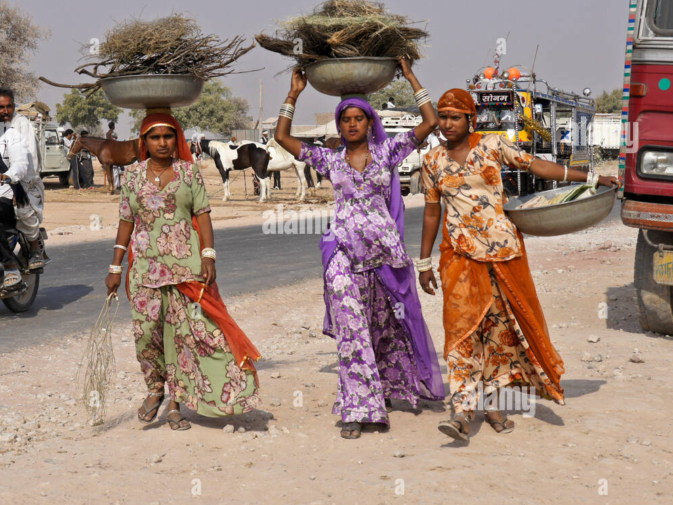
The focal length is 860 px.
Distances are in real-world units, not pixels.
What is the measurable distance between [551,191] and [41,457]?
3.17 m

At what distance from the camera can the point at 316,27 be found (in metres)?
4.90

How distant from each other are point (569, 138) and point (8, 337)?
25.1 metres

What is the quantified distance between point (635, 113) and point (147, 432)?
423 cm

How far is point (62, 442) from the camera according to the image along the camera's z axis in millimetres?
4670

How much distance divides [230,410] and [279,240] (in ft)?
33.7

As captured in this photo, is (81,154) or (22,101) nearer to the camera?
(81,154)

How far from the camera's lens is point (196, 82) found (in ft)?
16.2

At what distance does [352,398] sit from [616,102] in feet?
269

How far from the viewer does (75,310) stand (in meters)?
8.62

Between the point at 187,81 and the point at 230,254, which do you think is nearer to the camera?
the point at 187,81

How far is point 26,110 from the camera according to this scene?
36.0 ft

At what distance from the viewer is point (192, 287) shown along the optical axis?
4.68 m

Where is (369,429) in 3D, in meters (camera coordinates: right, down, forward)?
(0.18, 1.00, 4.89)

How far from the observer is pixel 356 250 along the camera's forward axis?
481 cm

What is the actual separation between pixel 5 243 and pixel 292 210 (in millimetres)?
14715

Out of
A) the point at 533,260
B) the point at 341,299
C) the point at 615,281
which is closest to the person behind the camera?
the point at 341,299

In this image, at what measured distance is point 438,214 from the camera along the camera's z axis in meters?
4.93

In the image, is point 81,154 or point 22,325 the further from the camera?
point 81,154

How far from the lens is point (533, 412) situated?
512 cm

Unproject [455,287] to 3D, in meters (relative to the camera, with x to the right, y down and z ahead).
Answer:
(0.65, 0.19, 4.72)

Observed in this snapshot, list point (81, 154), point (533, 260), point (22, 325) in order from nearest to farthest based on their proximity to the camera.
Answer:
1. point (22, 325)
2. point (533, 260)
3. point (81, 154)

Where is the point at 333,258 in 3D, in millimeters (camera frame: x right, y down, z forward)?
(-16, 34, 4797)
